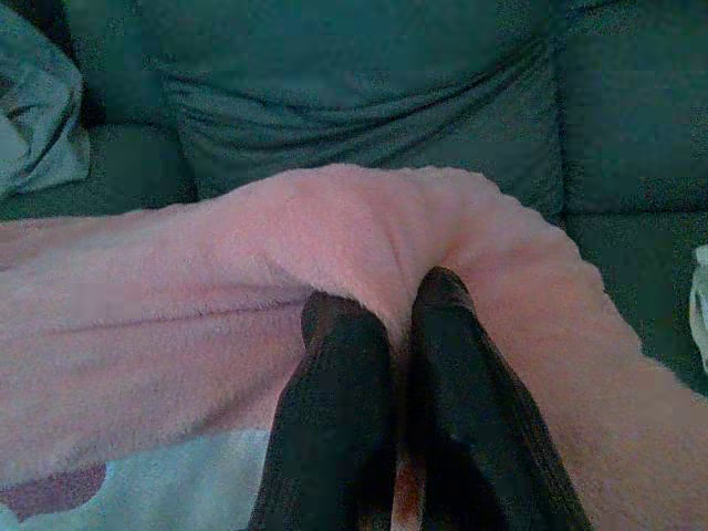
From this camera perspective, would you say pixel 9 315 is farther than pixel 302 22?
No

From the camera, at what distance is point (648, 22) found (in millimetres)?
435

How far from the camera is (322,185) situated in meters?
0.098

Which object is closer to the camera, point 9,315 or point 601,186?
point 9,315

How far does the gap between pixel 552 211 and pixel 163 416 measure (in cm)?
50.4

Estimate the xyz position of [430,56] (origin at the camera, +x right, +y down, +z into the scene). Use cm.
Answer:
(7.8, -20.8, 45.7)

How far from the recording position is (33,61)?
0.581 meters

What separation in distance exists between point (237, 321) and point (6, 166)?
1.804 ft

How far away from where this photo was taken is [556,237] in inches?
5.51

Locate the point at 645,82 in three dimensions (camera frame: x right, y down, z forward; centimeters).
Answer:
(28.8, -17.6, 44.1)

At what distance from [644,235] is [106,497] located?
459 millimetres

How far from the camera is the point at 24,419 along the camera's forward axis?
3.67 inches

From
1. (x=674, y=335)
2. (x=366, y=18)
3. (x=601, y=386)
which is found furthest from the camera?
(x=366, y=18)

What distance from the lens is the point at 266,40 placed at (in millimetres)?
472

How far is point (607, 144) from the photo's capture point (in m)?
0.466

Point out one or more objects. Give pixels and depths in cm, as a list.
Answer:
- pink fabric (365,233): 8.3 cm

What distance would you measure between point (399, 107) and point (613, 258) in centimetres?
25.7

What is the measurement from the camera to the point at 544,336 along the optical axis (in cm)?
10.8
